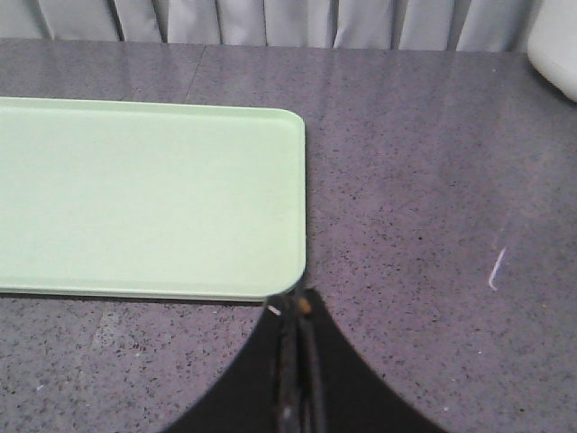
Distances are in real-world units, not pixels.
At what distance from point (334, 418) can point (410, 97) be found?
533 mm

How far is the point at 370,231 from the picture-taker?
36.6 cm

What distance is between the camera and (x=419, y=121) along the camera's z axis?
0.51 meters

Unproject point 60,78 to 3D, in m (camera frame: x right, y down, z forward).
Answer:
(-0.281, -0.160, 0.560)

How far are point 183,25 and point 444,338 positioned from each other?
570mm

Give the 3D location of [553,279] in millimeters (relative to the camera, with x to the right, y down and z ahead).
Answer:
(198, 54, 332)

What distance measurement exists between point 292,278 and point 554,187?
0.28m

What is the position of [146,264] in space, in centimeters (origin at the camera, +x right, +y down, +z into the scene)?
(-10.3, 4.4, 33.1)

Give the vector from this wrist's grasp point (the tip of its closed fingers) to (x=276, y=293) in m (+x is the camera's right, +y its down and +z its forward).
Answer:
(-0.009, 0.027, 0.184)

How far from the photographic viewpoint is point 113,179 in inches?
15.91

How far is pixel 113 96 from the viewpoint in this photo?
527mm

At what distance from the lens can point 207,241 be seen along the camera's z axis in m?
0.35

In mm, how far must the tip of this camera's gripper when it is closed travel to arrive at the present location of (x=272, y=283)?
204

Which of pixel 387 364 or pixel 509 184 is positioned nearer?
pixel 387 364

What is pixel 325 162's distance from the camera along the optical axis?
43.8 cm

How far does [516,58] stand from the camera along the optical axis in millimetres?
651

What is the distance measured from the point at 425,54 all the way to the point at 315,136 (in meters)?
0.28

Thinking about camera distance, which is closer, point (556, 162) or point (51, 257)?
point (51, 257)

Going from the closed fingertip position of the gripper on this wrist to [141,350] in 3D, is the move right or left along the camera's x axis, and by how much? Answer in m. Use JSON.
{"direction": "left", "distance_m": 0.093}

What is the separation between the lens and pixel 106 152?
43.4 cm

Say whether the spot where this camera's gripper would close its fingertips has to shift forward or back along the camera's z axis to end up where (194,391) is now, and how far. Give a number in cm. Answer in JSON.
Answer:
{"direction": "forward", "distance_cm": 14.4}

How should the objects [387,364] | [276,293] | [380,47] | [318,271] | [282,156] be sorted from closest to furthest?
[387,364], [276,293], [318,271], [282,156], [380,47]

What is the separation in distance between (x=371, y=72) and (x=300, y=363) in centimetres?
56.5

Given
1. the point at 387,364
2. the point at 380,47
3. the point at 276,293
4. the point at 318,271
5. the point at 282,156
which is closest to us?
the point at 387,364

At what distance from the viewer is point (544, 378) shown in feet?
0.90
